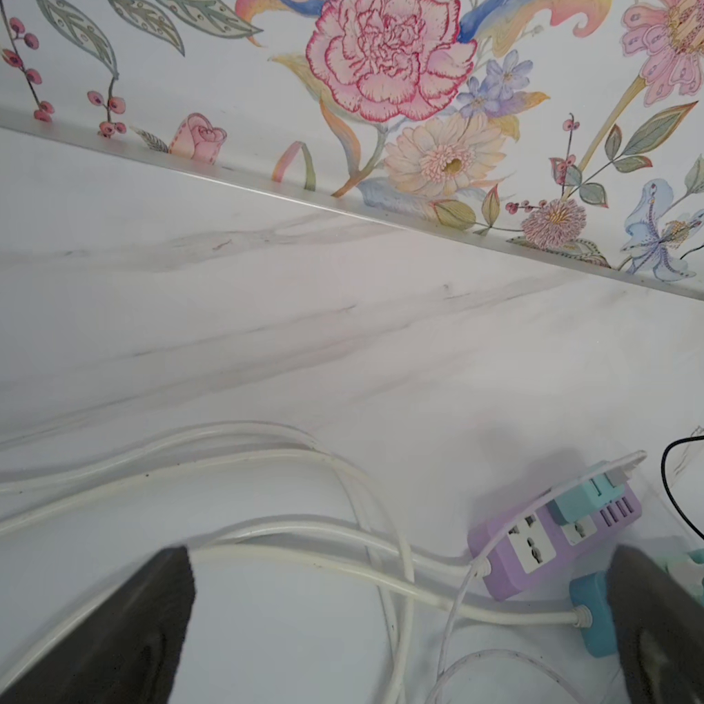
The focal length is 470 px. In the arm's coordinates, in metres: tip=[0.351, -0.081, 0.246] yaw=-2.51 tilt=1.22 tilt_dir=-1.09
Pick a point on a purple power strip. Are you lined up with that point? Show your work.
Purple power strip: at (535, 549)
Where the gripper would land if it went straight down: (246, 688)
Error right in the picture ≈ 0.185 m
Error up in the picture ≈ 0.079 m
Picture right, in the arm's axes = (cos(yaw), sin(yaw)) = (cos(-2.51), sin(-2.51)) = (-0.807, -0.590)
Picture up, in the arm's axes = (-sin(yaw), cos(yaw)) = (0.590, -0.807)
Move = error right × picture right + error up × picture up = 0.185 × (-0.807, -0.590) + 0.079 × (0.590, -0.807) = (-0.103, -0.173) m
Target = tip + move = (0.351, -0.081) + (-0.103, -0.173) = (0.248, -0.254) m
Length of the move = √((-0.103)² + (-0.173)²) = 0.201 m
Lined up (within 0.02 m)? 0.201 ≥ 0.02, so no
